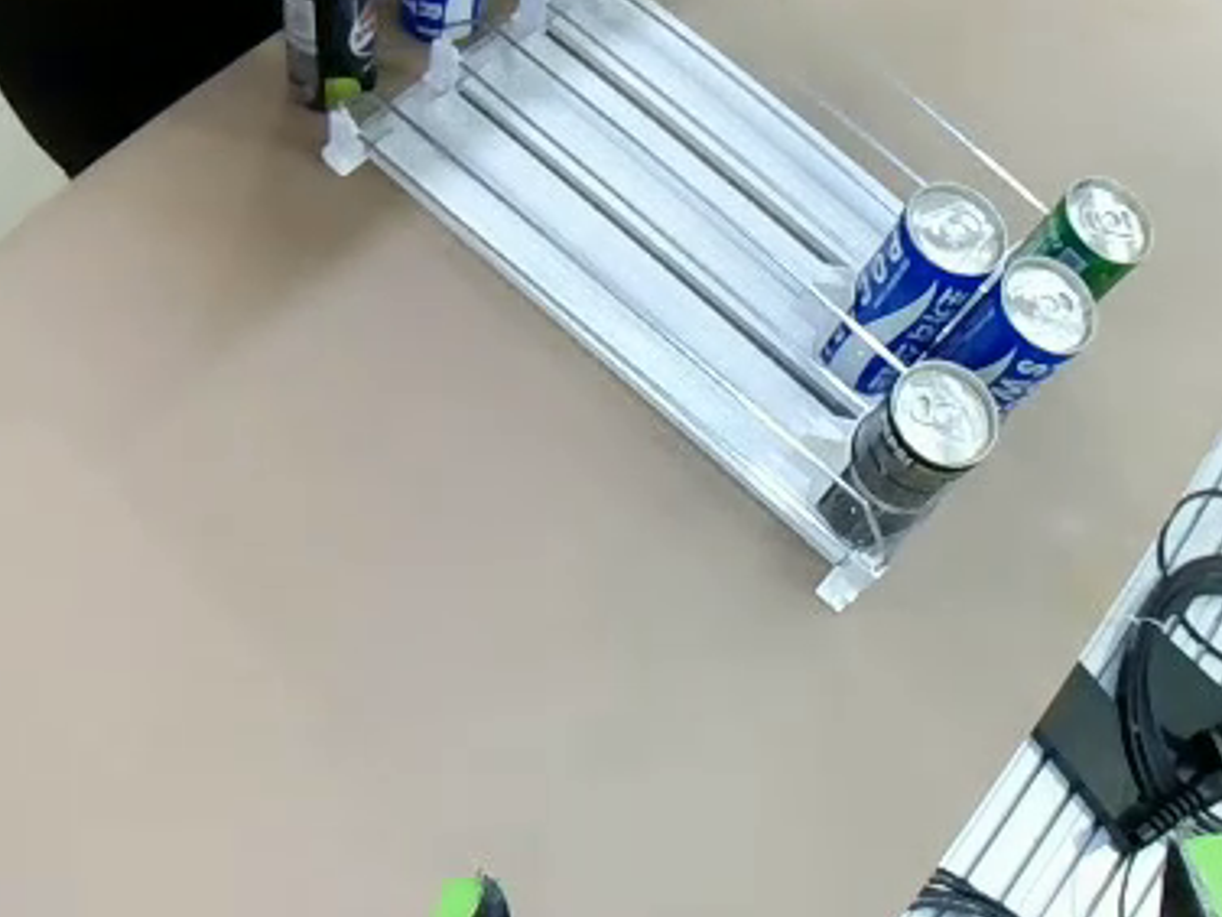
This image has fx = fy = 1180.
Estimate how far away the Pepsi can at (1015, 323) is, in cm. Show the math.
Physical size ≈ 4.9 cm
Endpoints: (985, 296), (1061, 366)
Size in pixels = sqrt((1061 - 985)^2 + (366 - 296)^2) = 103 px
Depth = focal length * physical size / size in pixels = 1180 * 4.9 / 103 = 56.1 cm
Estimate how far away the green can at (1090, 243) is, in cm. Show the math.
Physical size ≈ 4.9 cm
Endpoints: (1053, 211), (1127, 274)
Size in pixels = sqrt((1127 - 1053)^2 + (274 - 211)^2) = 97 px
Depth = focal length * physical size / size in pixels = 1180 * 4.9 / 97 = 59.6 cm
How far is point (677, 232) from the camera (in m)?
0.651
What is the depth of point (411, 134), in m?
0.624
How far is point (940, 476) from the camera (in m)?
0.523
